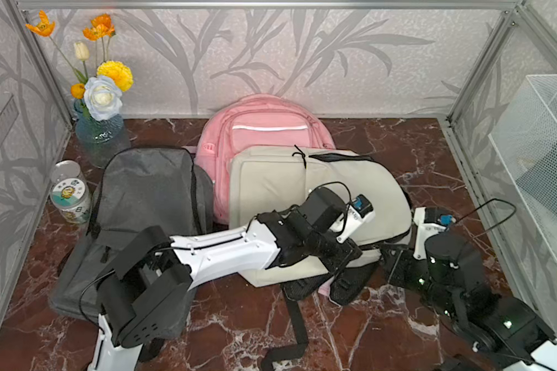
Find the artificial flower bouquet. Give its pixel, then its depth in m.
(101, 87), 0.820 m
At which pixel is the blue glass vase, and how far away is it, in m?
(90, 130), 1.035 m
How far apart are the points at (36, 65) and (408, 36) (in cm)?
99.2
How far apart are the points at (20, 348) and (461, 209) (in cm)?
106.6
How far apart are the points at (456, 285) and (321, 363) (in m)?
0.368
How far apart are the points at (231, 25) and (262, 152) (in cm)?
33.7
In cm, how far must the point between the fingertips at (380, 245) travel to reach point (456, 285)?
21.6
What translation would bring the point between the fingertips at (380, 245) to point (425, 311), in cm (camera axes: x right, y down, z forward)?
12.8, 16.3, 9.7
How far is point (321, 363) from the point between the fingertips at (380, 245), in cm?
26.6
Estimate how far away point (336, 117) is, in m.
1.238
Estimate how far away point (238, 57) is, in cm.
111.7
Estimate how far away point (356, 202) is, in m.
0.736
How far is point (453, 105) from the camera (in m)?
1.238
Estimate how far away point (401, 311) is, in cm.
86.6
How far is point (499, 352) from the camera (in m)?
0.510
